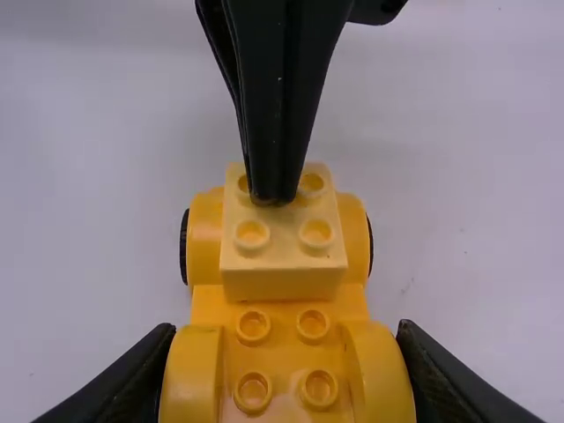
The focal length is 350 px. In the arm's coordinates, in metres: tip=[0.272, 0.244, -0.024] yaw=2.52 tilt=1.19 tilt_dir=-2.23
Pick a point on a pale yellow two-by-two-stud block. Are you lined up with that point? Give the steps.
Pale yellow two-by-two-stud block: pixel (284, 255)
Going straight down, the gripper lands at: (285, 342)
Error right in the picture ≈ -0.002 m
Error up in the picture ≈ 0.013 m
Picture right, in the arm's axes = (cos(yaw), sin(yaw)) = (cos(2.52), sin(2.52)) = (-0.813, 0.582)
Picture up, in the arm's axes = (-sin(yaw), cos(yaw)) = (-0.582, -0.813)
Move = error right × picture right + error up × picture up = -0.002 × (-0.813, 0.582) + 0.013 × (-0.582, -0.813) = (-0.006, -0.012) m
Goal = tip + move = (0.272, 0.244) + (-0.006, -0.012) = (0.266, 0.232) m
Length of the move = √((-0.006)² + (-0.012)²) = 0.013 m
Lined up (within 0.02 m)? 0.013 < 0.02, so yes
